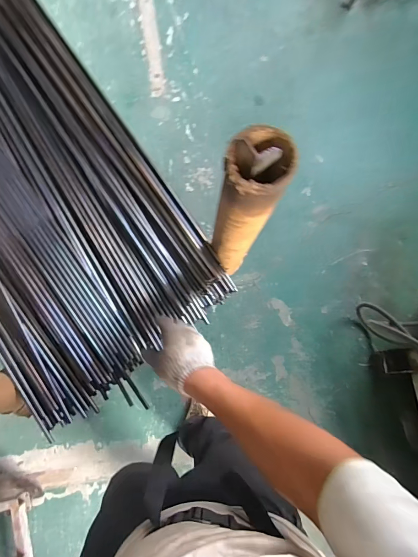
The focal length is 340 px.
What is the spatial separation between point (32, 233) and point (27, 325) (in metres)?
0.203

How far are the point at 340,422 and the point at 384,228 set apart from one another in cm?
94.3

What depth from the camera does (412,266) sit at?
5.382 feet

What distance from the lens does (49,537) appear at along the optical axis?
1175 mm

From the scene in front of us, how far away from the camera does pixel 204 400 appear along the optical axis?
0.494 m

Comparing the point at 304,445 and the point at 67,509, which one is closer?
the point at 304,445

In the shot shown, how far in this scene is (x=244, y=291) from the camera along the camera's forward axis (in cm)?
147.4

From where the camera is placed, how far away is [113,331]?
0.703 meters

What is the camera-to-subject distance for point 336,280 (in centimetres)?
150.4

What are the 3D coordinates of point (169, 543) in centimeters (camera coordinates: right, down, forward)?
(-4.4, 29.1, 33.8)

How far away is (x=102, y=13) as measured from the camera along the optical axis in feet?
5.901

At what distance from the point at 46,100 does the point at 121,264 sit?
1.456 ft

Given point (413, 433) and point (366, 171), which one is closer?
point (413, 433)

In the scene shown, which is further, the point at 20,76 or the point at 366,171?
the point at 366,171

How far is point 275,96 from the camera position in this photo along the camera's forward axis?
1822mm

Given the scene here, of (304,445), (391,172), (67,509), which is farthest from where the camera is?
(391,172)

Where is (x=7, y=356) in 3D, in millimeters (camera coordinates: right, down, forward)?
(-439, 174, 699)

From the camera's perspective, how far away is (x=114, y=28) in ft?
5.850

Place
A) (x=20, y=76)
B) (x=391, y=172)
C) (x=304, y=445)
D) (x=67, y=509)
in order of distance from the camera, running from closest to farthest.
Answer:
(x=304, y=445)
(x=20, y=76)
(x=67, y=509)
(x=391, y=172)

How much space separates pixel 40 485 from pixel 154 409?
514mm

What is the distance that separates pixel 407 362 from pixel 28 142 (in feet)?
5.062

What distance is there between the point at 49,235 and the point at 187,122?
1.143 meters

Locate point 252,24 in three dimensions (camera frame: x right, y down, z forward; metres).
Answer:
(0.217, -1.277, 1.874)
